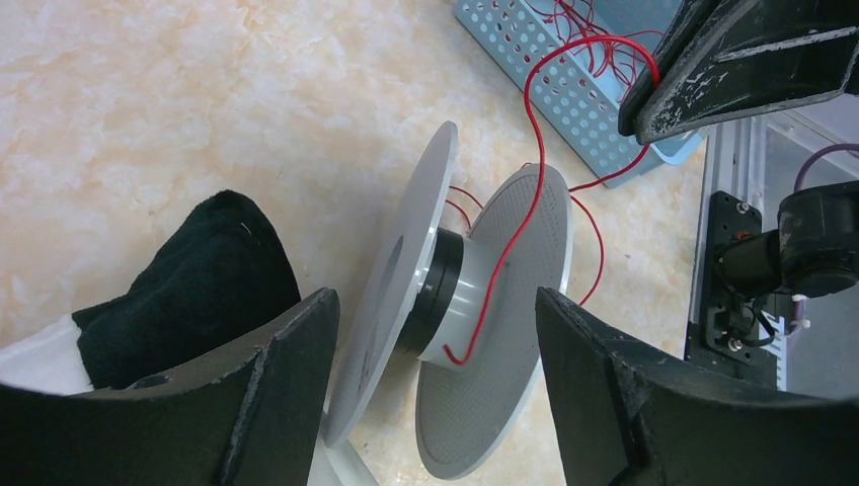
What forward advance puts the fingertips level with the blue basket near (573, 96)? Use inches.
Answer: approximately 12.4 in
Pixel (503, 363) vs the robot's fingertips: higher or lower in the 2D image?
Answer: lower
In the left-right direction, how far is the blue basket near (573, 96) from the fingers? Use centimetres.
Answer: 13.7 cm to the right
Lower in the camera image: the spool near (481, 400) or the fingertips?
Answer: the spool near (481, 400)
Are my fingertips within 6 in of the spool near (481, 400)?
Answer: yes
